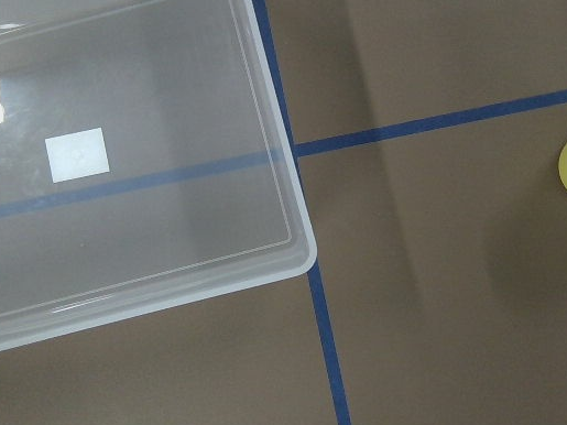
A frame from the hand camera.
Can you tell how far the point at (x=230, y=226) is from the camera? A rough figure will do.
Roughly 396 mm from the viewpoint.
How far away does the point at (x=137, y=94) sit from the point where this was shot? A rough figure will do.
Depth: 400 mm.
Less than 220 mm from the camera: is that where the point at (x=504, y=79) is?
No
Estimate the real-world distance between the point at (x=276, y=160) and the point at (x=230, y=226). A rough figure will do.
approx 62 mm
Estimate depth: the point at (x=297, y=239). A rough figure will do.
I'd say 373 mm.
Say the depth of the point at (x=52, y=148). A rough figure will do.
401 mm from the camera.
